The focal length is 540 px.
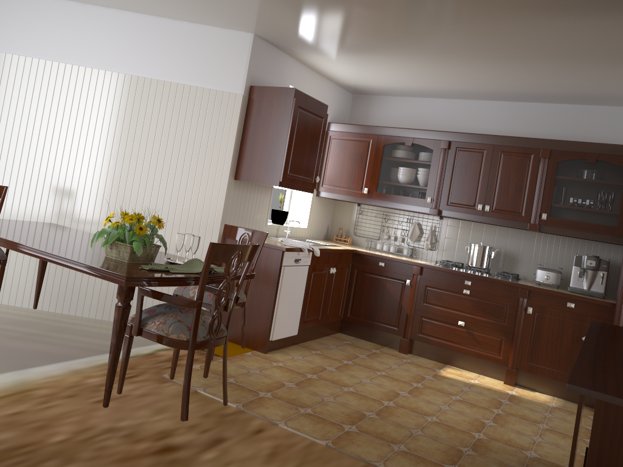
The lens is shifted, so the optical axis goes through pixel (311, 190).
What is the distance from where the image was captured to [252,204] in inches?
182

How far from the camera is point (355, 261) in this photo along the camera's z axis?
16.7 feet

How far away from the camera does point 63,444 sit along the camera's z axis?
226 centimetres

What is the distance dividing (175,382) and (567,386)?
92.8 inches

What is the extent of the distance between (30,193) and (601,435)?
13.4 feet

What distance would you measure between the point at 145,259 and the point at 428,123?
3702mm

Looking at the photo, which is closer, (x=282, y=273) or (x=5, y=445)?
(x=5, y=445)

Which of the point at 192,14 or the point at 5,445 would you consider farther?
the point at 192,14

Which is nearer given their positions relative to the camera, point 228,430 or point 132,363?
point 228,430

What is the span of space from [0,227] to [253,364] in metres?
1.82

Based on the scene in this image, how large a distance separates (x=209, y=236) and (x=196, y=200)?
1.02 ft

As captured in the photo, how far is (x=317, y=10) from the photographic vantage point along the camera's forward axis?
3587mm

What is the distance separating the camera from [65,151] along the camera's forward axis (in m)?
4.25

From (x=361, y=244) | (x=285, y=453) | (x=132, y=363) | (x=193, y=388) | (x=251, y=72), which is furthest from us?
(x=361, y=244)

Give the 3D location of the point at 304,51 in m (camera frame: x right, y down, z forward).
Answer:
(-0.06, -1.19, 4.61)

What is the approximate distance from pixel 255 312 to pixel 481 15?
8.54 feet

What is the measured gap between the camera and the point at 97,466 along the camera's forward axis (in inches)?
84.2

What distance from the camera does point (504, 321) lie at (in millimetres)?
4401

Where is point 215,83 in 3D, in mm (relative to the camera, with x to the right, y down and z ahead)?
(-769, -863, 4317)

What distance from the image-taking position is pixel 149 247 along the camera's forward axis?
2502mm

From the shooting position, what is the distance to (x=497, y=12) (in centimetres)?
313

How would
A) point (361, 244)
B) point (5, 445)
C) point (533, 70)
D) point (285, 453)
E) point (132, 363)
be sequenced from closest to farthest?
point (5, 445) < point (285, 453) < point (132, 363) < point (533, 70) < point (361, 244)

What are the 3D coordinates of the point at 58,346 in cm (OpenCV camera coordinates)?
(-163, 100, 346)
